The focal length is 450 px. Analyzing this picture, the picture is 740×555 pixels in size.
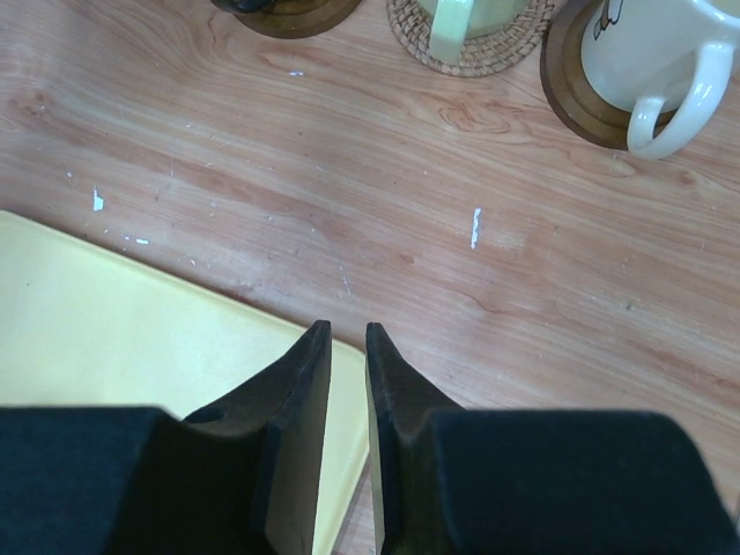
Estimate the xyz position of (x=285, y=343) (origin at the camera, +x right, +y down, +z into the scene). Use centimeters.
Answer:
(-5.2, 4.4, 28.8)

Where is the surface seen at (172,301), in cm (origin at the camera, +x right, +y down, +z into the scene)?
(-12.7, 1.8, 29.3)

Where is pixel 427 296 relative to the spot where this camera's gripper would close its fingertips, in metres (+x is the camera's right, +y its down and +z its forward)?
(0.045, -0.005, 0.139)

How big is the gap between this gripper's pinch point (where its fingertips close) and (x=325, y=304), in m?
0.143

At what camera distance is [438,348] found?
28.6 centimetres

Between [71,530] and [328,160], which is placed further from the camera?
[328,160]

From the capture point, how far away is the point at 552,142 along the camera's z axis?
287 millimetres

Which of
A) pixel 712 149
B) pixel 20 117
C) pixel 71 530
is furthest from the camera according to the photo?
pixel 20 117

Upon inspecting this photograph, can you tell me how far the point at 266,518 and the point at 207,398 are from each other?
9.82 inches

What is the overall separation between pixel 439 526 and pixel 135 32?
0.369m

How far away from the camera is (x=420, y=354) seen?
0.939ft

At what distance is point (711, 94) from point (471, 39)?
143 millimetres

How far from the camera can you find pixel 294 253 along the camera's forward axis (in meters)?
0.293

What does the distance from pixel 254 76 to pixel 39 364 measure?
0.788ft

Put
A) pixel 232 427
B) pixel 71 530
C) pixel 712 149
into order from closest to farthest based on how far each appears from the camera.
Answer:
1. pixel 71 530
2. pixel 232 427
3. pixel 712 149

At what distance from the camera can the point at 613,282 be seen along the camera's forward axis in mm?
281

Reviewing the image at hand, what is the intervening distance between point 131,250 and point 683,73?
1.097 ft

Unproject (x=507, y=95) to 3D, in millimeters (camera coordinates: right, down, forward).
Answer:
(91, -116, 290)

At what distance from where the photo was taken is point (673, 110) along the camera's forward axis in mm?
270

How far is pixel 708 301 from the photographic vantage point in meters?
0.278

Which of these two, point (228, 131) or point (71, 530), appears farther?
point (228, 131)

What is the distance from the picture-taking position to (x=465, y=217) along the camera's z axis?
288 mm

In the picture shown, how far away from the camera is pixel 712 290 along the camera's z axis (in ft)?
0.911

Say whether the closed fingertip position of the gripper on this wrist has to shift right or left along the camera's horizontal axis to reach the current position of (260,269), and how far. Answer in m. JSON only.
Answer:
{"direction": "left", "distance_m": 0.063}

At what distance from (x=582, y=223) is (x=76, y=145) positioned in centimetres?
34.1

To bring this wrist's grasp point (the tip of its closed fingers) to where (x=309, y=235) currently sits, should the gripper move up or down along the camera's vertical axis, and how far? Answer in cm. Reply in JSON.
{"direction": "up", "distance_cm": 4.5}

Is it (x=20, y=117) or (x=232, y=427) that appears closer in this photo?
(x=232, y=427)
